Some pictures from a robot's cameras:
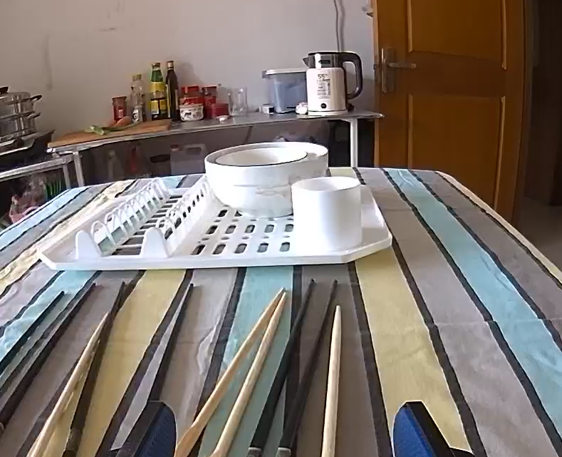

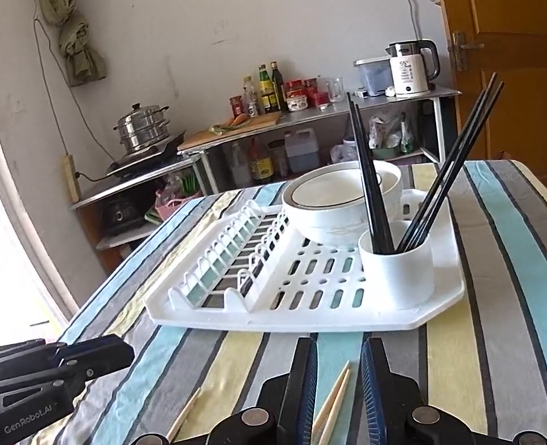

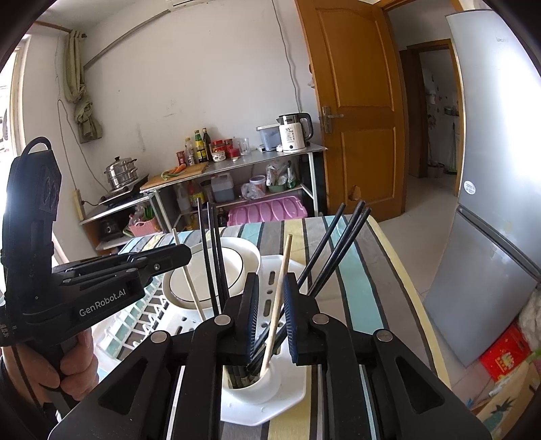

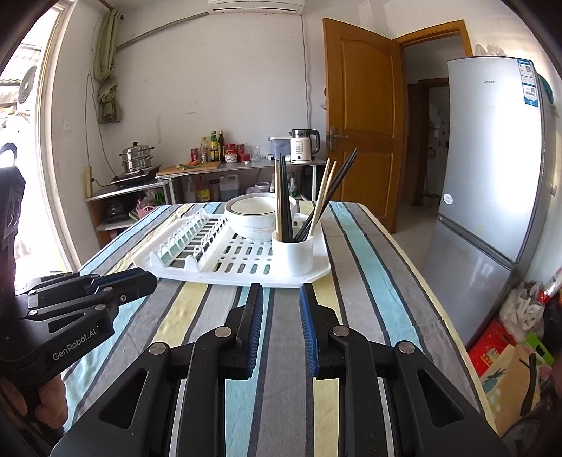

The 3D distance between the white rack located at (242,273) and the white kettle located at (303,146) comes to 1.23 m.
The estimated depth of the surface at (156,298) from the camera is 0.30 m.
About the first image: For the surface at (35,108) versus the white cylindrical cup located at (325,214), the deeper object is the surface at (35,108).
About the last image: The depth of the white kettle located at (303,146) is 1.36 m.
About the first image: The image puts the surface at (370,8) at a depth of 1.61 m.
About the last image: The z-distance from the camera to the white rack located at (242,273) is 0.36 m.
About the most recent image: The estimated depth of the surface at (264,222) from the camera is 0.41 m.
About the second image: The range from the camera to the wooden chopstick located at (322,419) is 0.23 m.
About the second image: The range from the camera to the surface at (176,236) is 0.66 m.
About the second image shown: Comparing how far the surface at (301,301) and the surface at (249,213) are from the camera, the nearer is the surface at (301,301).
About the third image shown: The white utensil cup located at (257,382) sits 0.15 m from the camera.
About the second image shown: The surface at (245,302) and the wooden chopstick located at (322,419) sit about 0.16 m from each other.
